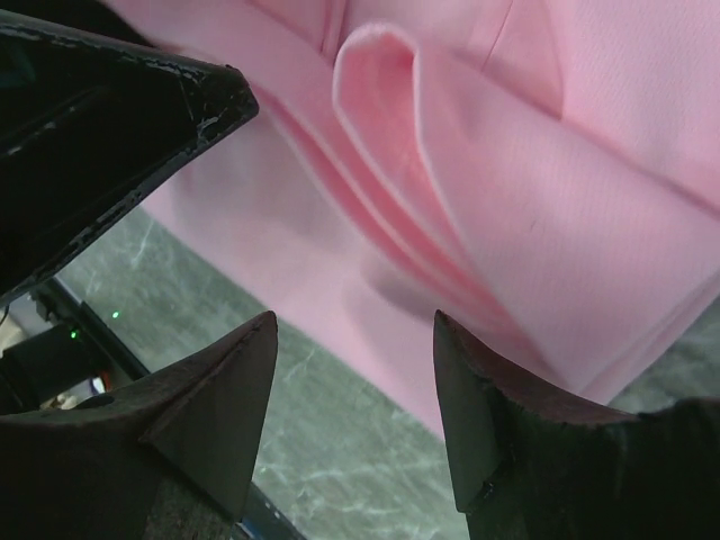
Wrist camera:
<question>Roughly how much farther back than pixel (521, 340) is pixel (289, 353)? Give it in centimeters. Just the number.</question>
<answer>11.5</answer>
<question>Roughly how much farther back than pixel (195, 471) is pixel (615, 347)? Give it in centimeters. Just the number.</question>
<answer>3.8</answer>
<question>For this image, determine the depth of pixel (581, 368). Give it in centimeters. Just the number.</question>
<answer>12.4</answer>
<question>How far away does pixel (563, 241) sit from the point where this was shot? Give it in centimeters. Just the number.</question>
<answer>11.7</answer>
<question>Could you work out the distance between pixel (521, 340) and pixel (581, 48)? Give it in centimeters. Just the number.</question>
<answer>8.4</answer>
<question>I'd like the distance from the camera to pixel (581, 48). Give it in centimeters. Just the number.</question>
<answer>11.5</answer>
